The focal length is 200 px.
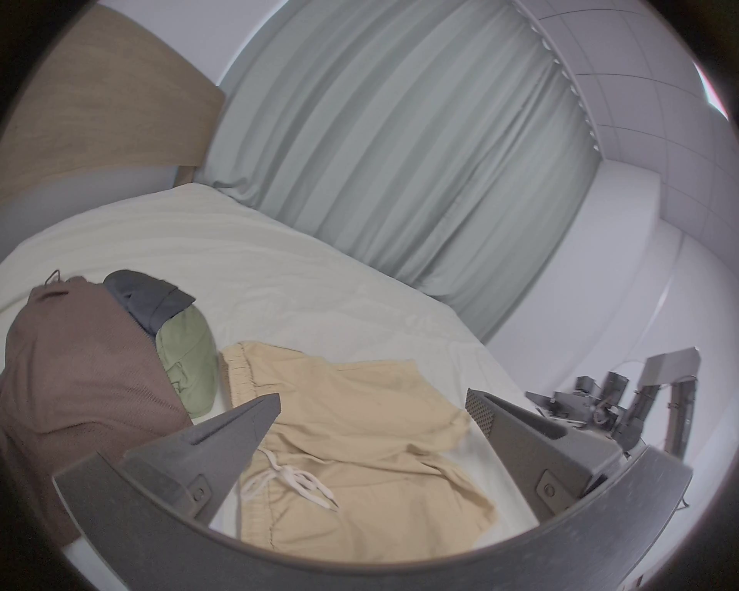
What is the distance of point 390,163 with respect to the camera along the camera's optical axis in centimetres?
97.0

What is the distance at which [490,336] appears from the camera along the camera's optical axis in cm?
192.2

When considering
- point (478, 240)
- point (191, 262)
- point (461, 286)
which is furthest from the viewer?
point (461, 286)

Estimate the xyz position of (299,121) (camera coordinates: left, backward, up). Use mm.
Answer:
(344, -754, 863)

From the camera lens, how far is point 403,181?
1039mm

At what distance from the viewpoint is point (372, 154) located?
0.930m

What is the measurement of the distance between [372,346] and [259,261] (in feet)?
1.297

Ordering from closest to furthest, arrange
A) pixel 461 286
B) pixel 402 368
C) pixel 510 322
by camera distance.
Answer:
pixel 402 368, pixel 461 286, pixel 510 322

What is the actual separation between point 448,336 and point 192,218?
114.6 cm

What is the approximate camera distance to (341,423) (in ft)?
0.772

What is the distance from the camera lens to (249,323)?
332mm

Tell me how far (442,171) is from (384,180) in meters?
0.380

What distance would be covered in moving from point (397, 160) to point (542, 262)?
1744mm

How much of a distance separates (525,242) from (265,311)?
6.432 ft

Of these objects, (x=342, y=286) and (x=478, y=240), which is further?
(x=478, y=240)

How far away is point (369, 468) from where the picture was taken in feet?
0.729

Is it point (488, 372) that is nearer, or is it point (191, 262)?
point (191, 262)

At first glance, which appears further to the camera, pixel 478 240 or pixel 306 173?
pixel 478 240

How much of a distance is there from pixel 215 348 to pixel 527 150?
1.948 meters

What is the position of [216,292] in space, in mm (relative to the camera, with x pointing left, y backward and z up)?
(299, -332, 7)

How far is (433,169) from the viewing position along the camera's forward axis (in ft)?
3.400

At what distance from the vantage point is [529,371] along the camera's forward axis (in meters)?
1.600

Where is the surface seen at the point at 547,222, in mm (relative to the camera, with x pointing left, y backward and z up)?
(-1617, -1366, 676)
